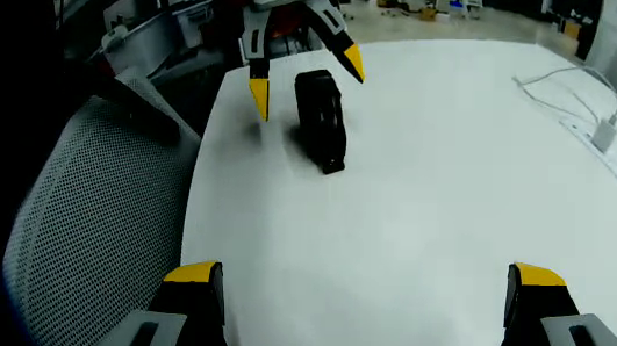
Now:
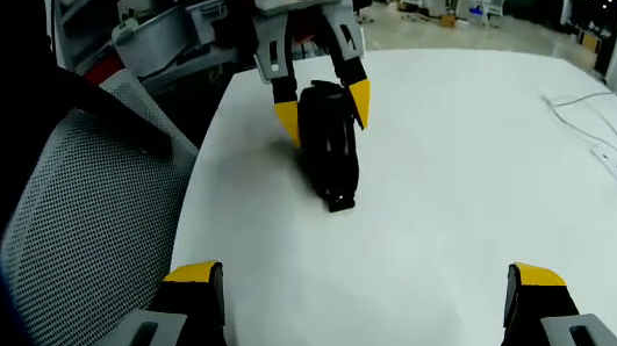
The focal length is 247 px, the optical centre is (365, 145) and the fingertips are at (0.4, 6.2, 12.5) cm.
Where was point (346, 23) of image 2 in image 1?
[329, 9]
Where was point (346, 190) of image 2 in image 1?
[337, 155]
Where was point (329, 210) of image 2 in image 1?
[323, 173]
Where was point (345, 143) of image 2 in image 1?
[334, 115]
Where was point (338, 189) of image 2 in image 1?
[330, 154]
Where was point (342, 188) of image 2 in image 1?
[333, 153]
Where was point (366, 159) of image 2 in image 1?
[353, 136]
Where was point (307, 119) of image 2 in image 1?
[301, 98]
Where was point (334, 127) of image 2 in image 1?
[325, 102]
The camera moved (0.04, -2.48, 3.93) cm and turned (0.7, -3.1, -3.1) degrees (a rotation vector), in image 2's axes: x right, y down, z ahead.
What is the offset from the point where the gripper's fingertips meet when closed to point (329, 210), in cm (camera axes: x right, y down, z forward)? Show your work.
In image 1: (323, 173)
Lens distortion: too large to triangulate
Depth by eye ≈ 21.4 cm
Right of the camera ≈ -3.2 cm
Down from the camera ≈ 5.9 cm
Offset = (right, down, depth) - fingertips = (-3.2, 5.9, 21.4) - (0.4, 6.2, 12.5) = (-3.6, -0.3, 8.9) cm
Is that point where the fingertips would close? no
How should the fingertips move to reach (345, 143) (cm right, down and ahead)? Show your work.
In image 1: (334, 115)
Lens distortion: small
Corrected for the turn = (334, 115) rotated by (-0.7, 3.1, 3.1) degrees = (349, 117)
Shift in y = 117 - 143 = -26 px
Pixels from centre = 117 - 145 = -28 px
Depth = (focal length * move down - pixels from centre * move ahead) / shift = (247 * (-2.48) - (-28) * 3.93) / (-26) = (-612.56 - (-110.04)) / (-26) = -502.52 / (-26) = 19.3 cm
Right of the camera = (x - centre x) * depth / focal length = (345 - 365) * 19.3 / 247 = -1.6 cm
Down from the camera = (y - centre y) * depth / focal length = (143 - 145) * 19.3 / 247 = -0.2 cm
Offset = (right, down, depth) - fingertips = (-1.6, -0.2, 19.3) - (0.4, 6.2, 12.5) = (-2.0, -6.4, 6.8) cm
Is that point where the fingertips would close? no
